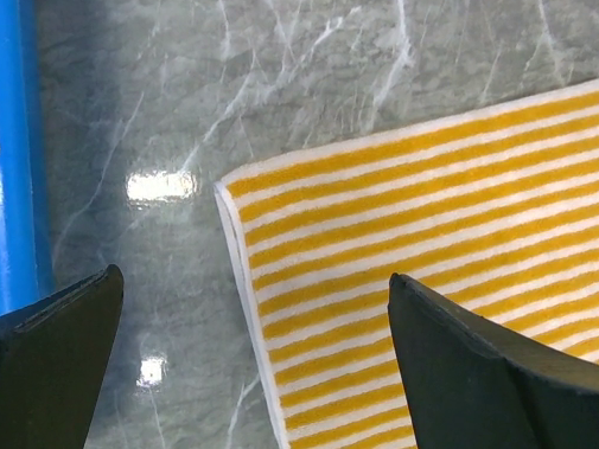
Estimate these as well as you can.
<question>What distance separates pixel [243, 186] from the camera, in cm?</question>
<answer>~29.4 cm.</answer>
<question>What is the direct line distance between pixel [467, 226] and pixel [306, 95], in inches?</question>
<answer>~5.6 in.</answer>
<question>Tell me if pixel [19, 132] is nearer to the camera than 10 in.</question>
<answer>Yes.</answer>
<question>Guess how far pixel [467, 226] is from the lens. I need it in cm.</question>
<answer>~32.6 cm.</answer>
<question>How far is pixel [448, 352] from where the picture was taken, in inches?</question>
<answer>~4.0 in.</answer>
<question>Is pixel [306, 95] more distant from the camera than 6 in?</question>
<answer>Yes.</answer>
